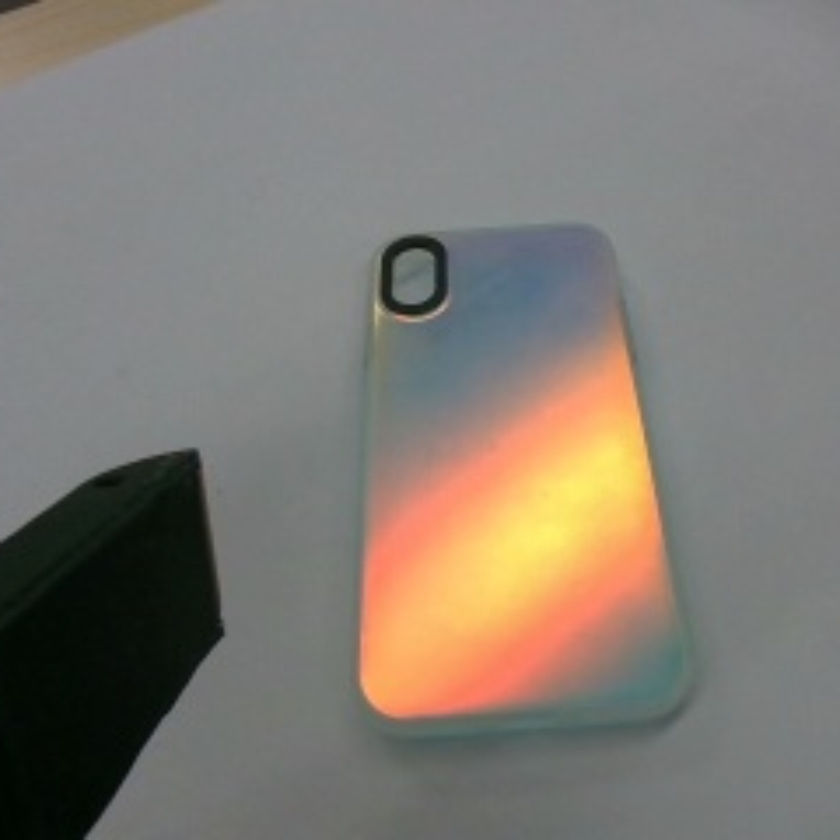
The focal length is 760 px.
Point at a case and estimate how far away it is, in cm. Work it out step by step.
Pixel: (523, 481)
Edge pixels: (366, 487), (653, 473)
Size in the image = √((653 - 366)² + (487 - 473)²) = 287 px
Real size ≈ 7.3 cm
Distance = focal length × real size / size in the image = 760 × 7.3 / 287 = 19.3 cm
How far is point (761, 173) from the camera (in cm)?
27.1
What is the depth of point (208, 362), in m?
0.22
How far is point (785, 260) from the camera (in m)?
0.25
